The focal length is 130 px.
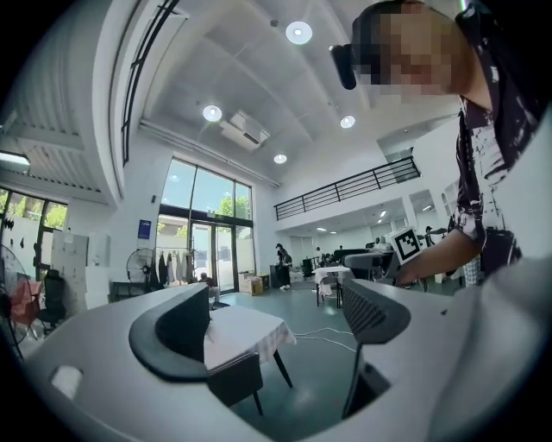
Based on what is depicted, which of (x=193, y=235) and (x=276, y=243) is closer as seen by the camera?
(x=193, y=235)

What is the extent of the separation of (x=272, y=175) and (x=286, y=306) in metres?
5.974

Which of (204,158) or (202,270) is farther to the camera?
(204,158)

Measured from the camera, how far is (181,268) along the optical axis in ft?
8.975

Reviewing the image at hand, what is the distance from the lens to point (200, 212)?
3.920 m

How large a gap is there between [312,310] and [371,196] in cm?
391.5

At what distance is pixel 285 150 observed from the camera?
584.8cm

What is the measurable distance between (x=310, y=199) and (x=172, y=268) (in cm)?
535.4

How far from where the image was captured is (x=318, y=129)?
192.21 inches

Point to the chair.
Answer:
[235,380]

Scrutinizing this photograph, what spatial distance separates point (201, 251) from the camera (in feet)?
12.163

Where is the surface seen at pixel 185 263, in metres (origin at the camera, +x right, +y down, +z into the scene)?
(-2.276, 1.114, 2.799)

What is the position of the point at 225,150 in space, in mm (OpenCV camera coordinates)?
(-2008, -2726, 4606)

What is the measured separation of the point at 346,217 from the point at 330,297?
3.150 meters

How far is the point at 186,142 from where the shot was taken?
10.906 feet

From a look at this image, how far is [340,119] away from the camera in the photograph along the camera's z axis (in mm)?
4278

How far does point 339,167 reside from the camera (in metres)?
4.778

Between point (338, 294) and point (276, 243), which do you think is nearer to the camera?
point (338, 294)
